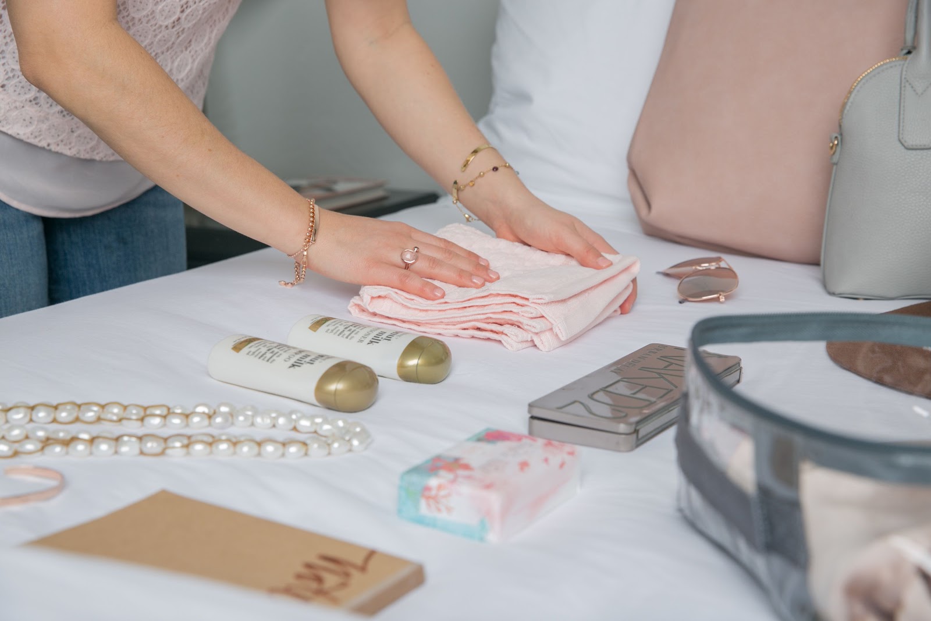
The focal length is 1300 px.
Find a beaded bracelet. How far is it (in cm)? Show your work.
Location: (305, 248)
Opposite edges: (292, 286), (316, 203)
Size in the image = sqrt((316 - 292)^2 + (286 - 203)^2) = 86 px
Physical size ≈ 8.8 cm
Depth = focal length * physical size / size in the image = 1300 * 8.8 / 86 = 133.0 cm
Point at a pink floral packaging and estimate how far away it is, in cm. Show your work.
Location: (489, 485)
Opposite edges: (398, 504), (578, 467)
Size in the image = sqrt((578 - 398)^2 + (504 - 467)^2) = 184 px
Physical size ≈ 13.1 cm
Depth = focal length * physical size / size in the image = 1300 * 13.1 / 184 = 92.6 cm
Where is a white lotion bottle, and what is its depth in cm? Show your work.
Location: (292, 373)
Opposite edges: (210, 353), (376, 392)
Size in the image = sqrt((376 - 210)^2 + (392 - 353)^2) = 171 px
Physical size ≈ 14.3 cm
Depth = focal length * physical size / size in the image = 1300 * 14.3 / 171 = 108.7 cm
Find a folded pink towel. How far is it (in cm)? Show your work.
Location: (508, 300)
Opposite edges: (349, 305), (631, 288)
Size in the image = sqrt((631 - 349)^2 + (305 - 288)^2) = 283 px
Physical size ≈ 27.6 cm
Depth = focal length * physical size / size in the image = 1300 * 27.6 / 283 = 126.8 cm
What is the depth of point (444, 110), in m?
1.56
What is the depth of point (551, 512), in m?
0.95
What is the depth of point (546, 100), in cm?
181.1
